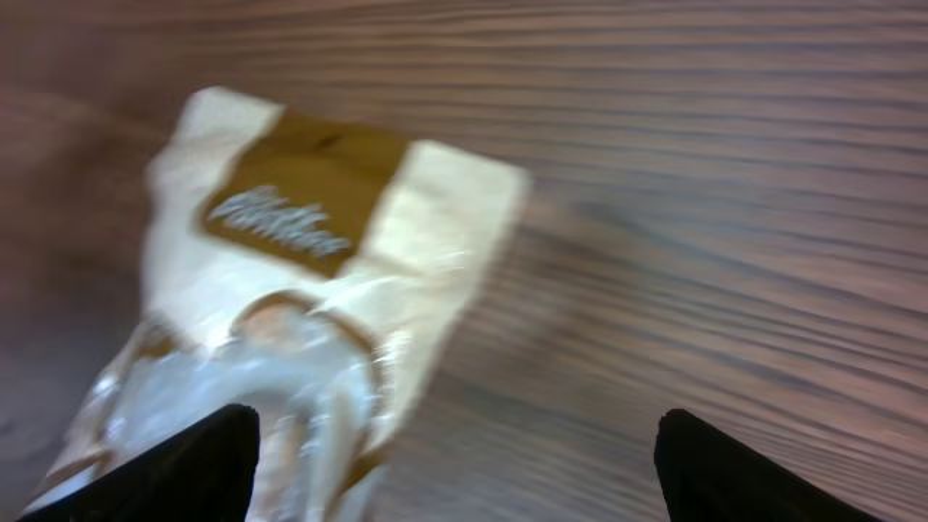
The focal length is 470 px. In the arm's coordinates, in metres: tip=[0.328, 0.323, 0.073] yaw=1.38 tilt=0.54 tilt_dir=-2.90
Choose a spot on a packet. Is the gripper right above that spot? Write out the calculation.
Packet: at (334, 224)
Going straight down, the gripper lands at: (512, 367)
Offset right in the image: about -0.061 m
Offset up in the image: about 0.051 m
Image right, in the arm's axes = (cos(yaw), sin(yaw)) = (cos(1.38), sin(1.38)) = (0.190, 0.982)
Image up, in the arm's axes = (-sin(yaw), cos(yaw)) = (-0.982, 0.190)
Move = offset right * image right + offset up * image up = -0.061 * (0.190, 0.982) + 0.051 * (-0.982, 0.190) = (-0.062, -0.050) m
Target = tip + move = (0.328, 0.323) + (-0.062, -0.050) = (0.266, 0.273) m
Length of the move = sqrt((-0.062)^2 + (-0.050)^2) = 0.080 m
Lined up (within 0.02 m)? 0.080 >= 0.02, so no
